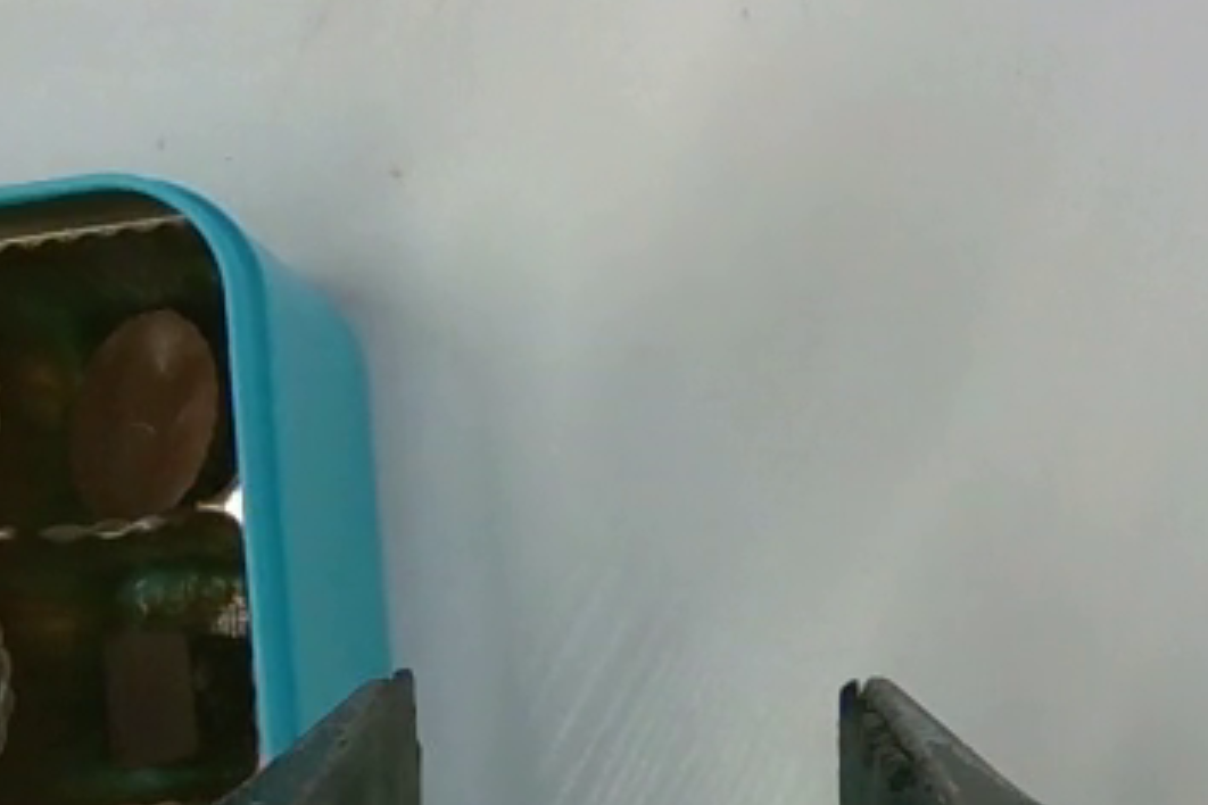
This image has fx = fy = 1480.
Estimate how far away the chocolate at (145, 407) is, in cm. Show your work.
True size ≈ 3.3 cm
Edges: (145, 315), (145, 516)
Size in the image = 516 - 315 = 201 px
Distance = focal length × true size / size in the image = 1480 × 3.3 / 201 = 24.3 cm
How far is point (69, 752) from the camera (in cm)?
23.3
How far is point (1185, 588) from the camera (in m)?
0.249
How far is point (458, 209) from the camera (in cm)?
26.5
